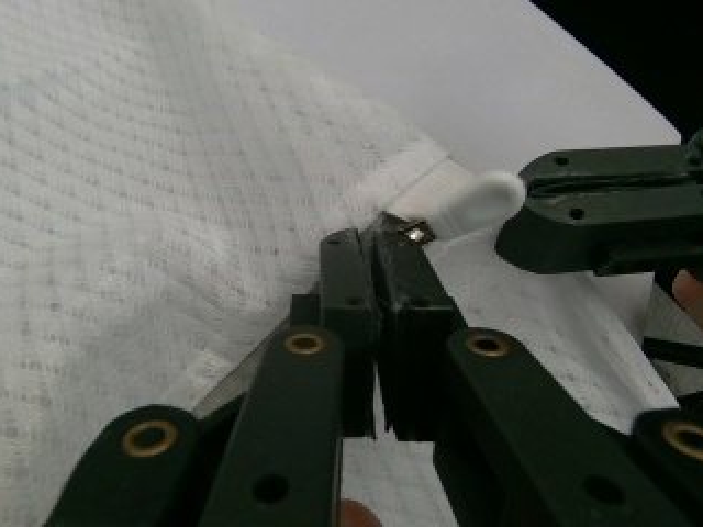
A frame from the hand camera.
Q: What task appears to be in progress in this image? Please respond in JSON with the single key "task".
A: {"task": "manipulating a small metal fastener with a white tab, apparently a zipper, on a white fabric item"}
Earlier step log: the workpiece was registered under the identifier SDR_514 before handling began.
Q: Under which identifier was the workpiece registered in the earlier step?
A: Identifier SDR_514
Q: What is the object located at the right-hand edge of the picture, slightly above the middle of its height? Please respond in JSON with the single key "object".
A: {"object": "black gripper jaw"}
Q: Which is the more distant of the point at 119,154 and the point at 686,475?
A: That would be the point at 119,154.
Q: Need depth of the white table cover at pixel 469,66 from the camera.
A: That's 259 mm.
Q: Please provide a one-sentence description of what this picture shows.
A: Black gripper jaws are working at the edge of a white, textured fabric item, near a small metal piece with a white rounded tab, while a second black jaw approaches from the right.
